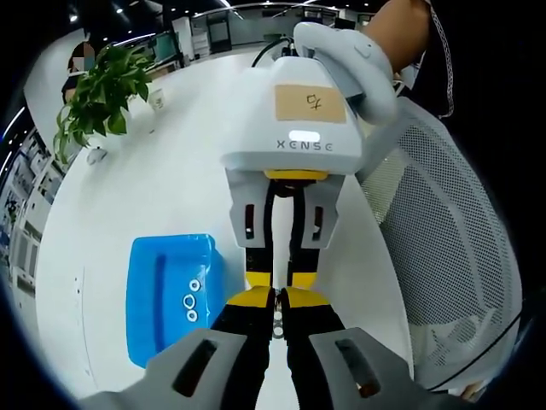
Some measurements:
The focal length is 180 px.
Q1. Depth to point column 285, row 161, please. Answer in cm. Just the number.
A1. 6.2

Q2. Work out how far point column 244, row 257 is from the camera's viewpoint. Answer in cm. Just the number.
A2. 22.4

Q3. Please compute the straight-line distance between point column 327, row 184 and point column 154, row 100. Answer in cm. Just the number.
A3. 68.0

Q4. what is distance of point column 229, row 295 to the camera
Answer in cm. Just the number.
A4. 19.5

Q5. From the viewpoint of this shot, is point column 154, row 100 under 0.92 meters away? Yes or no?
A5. yes

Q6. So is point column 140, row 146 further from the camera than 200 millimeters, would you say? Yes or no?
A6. yes

